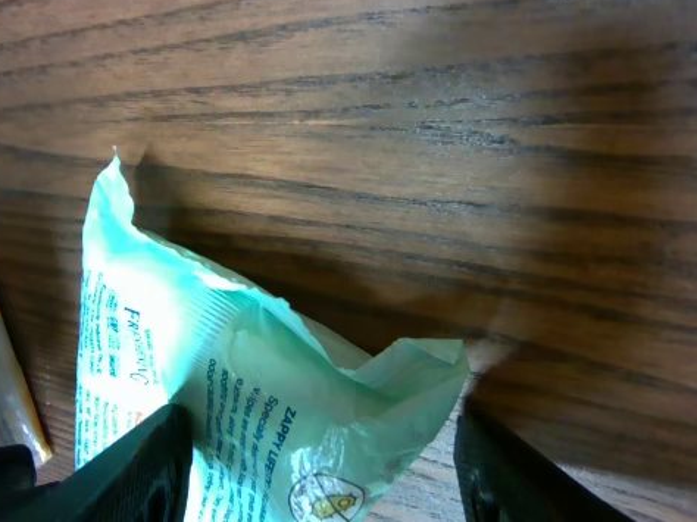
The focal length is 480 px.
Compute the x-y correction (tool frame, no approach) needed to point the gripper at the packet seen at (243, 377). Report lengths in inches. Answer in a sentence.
Lining the jaws up with the packet requires a translation of 0.5 in to the left and 0.8 in up.

